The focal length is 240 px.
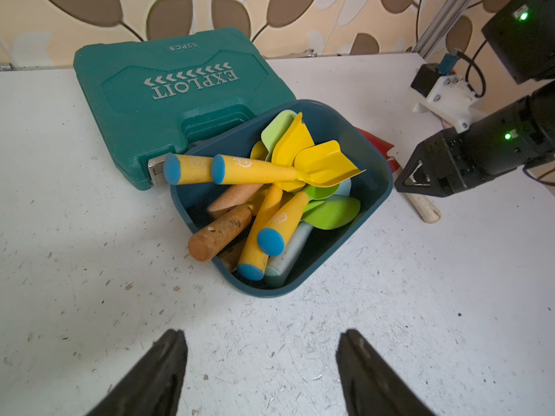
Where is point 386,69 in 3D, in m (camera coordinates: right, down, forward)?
(0.250, -0.301, 0.564)

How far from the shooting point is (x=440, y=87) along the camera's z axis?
295 mm

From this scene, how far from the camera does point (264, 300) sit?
255 mm

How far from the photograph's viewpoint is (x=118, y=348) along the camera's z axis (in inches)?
7.92

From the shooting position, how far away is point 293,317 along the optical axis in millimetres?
255

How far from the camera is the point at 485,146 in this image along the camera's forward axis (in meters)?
0.258

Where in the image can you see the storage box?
(320, 254)

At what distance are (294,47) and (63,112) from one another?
43.1 cm

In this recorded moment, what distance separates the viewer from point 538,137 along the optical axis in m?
0.227

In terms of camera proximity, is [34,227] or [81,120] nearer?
[34,227]

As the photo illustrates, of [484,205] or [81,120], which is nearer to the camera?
[81,120]

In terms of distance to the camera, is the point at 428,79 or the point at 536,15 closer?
the point at 536,15

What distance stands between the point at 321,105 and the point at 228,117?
0.422ft

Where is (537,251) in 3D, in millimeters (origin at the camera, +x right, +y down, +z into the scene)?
(415, 65, 406)

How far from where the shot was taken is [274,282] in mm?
222

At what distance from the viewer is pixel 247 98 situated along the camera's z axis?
30.8 cm

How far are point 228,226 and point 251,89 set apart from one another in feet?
0.675

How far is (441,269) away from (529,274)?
0.157 meters
